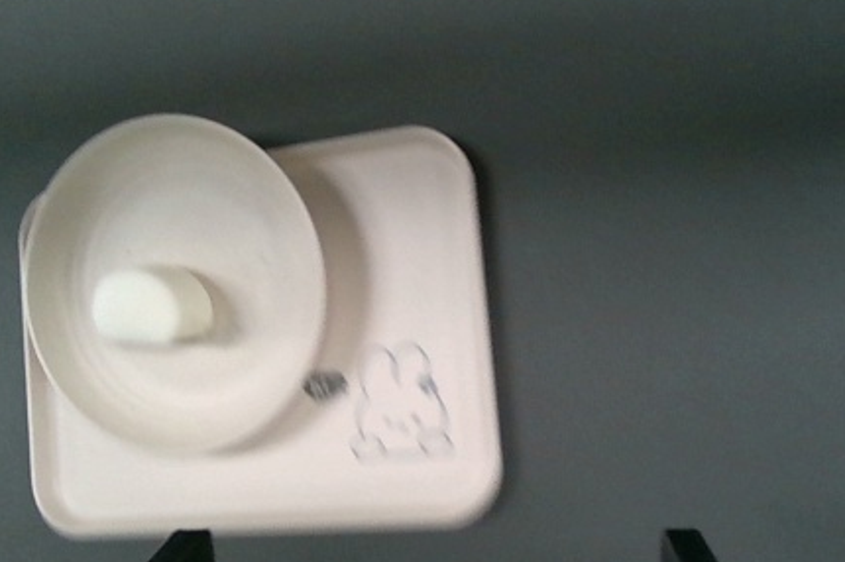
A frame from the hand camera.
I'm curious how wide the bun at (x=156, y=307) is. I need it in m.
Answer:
That'd be about 0.043 m.
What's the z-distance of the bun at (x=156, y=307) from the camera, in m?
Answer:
Somewhere near 0.427 m.
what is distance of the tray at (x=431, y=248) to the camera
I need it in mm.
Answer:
Close to 438 mm.
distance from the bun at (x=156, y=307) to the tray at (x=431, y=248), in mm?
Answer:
approx 158 mm
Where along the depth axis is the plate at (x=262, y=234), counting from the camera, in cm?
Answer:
46.4 cm.
